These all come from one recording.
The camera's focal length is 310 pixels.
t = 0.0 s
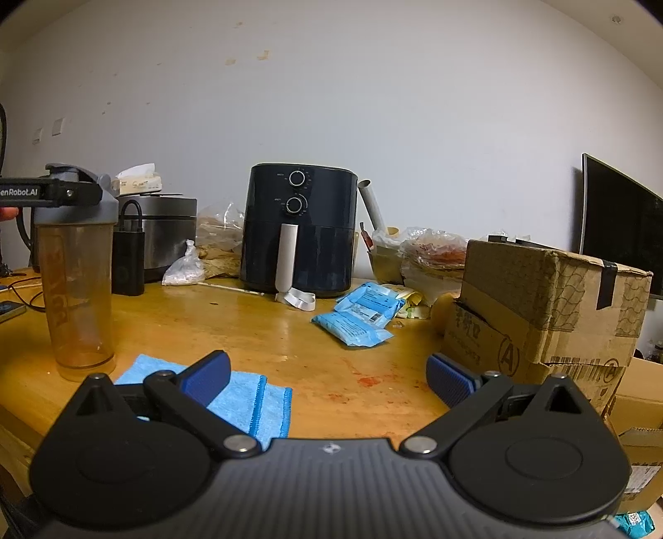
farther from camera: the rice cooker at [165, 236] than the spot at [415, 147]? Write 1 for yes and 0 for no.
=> 0
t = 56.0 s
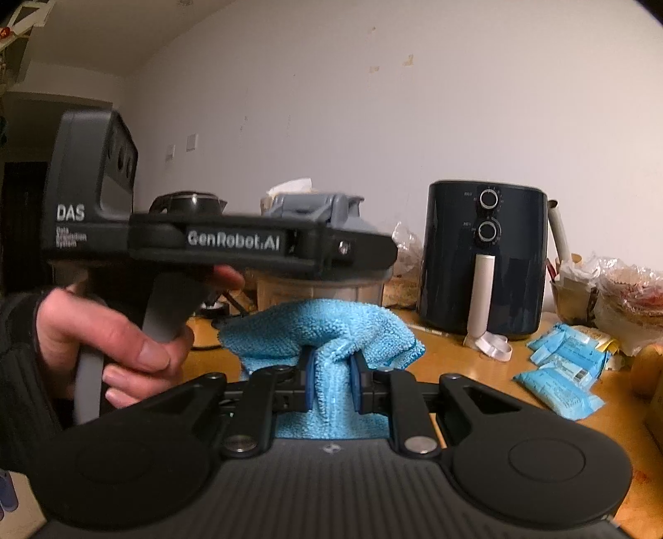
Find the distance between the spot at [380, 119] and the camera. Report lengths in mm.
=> 1009 mm
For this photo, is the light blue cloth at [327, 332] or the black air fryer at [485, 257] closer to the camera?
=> the light blue cloth
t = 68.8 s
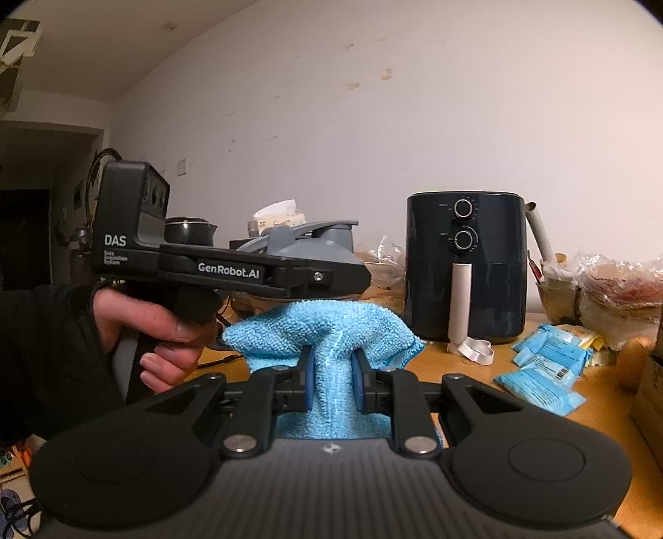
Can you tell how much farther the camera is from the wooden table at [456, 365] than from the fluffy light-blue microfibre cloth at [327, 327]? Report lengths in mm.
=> 335 mm
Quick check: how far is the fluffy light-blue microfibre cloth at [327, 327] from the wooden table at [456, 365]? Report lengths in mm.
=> 411 mm
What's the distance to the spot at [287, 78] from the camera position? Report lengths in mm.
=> 1187 mm
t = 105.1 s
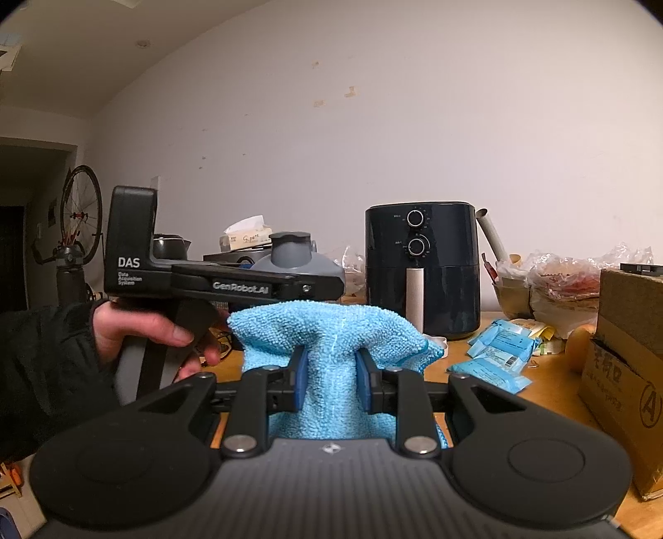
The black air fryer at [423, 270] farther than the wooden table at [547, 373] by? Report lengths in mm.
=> 178 mm
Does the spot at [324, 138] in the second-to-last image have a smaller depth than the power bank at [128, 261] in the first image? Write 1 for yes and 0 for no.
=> 0
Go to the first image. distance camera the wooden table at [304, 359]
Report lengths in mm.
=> 375 mm
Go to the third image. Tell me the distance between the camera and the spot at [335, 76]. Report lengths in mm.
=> 1079 mm
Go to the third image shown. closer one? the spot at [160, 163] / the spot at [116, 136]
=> the spot at [160, 163]
